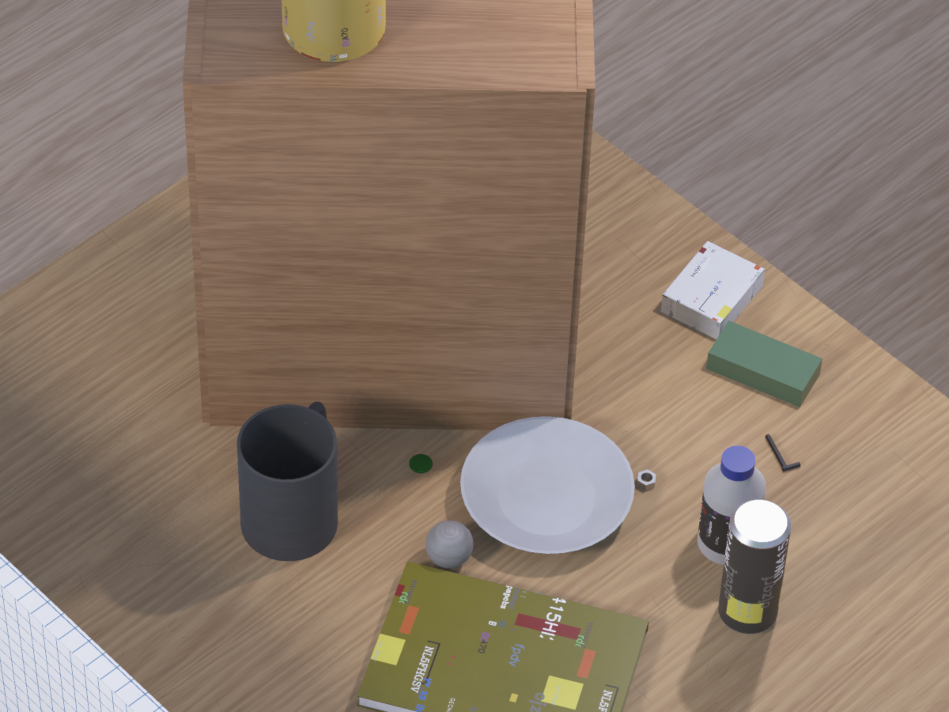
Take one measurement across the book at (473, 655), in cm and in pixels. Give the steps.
Physical size ≈ 22.3 cm
Opposite edges: (381, 633), (627, 693)
Apparent size = sqrt((627 - 381)^2 + (693 - 633)^2) = 253 px
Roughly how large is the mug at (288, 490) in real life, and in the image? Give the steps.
Physical size ≈ 14.1 cm
Opposite edges: (284, 404), (292, 560)
Apparent size = sqrt((292 - 284)^2 + (560 - 404)^2) = 156 px
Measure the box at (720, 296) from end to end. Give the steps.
Physical size ≈ 6.9 cm
Opposite edges: (685, 268), (740, 312)
Apparent size = sqrt((740 - 685)^2 + (312 - 268)^2) = 70 px
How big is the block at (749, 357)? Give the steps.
Physical size ≈ 10.2 cm
Opposite edges: (714, 343), (814, 384)
Apparent size = sqrt((814 - 714)^2 + (384 - 343)^2) = 108 px
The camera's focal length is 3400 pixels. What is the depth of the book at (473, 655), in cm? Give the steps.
Distance from the camera = focal length * physical size / apparent size = 3400 * 22.3 / 253 = 299.7 cm
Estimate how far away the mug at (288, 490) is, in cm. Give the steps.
Distance from the camera = focal length * physical size / apparent size = 3400 * 14.1 / 156 = 307.3 cm
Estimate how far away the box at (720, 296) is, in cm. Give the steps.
Distance from the camera = focal length * physical size / apparent size = 3400 * 6.9 / 70 = 335.1 cm
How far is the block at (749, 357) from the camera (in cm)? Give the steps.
Distance from the camera = focal length * physical size / apparent size = 3400 * 10.2 / 108 = 321.1 cm
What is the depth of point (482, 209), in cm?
292.2
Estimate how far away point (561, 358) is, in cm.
307.3
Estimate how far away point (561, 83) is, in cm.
281.8
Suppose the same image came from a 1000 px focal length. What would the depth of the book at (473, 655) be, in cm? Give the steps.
Distance from the camera = focal length * physical size / apparent size = 1000 * 22.3 / 253 = 88.1 cm
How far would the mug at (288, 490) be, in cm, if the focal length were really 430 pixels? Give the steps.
Distance from the camera = focal length * physical size / apparent size = 430 * 14.1 / 156 = 38.9 cm
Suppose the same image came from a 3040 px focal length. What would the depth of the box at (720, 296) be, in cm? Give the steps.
Distance from the camera = focal length * physical size / apparent size = 3040 * 6.9 / 70 = 299.7 cm
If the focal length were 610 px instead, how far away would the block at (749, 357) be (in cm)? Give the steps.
Distance from the camera = focal length * physical size / apparent size = 610 * 10.2 / 108 = 57.6 cm
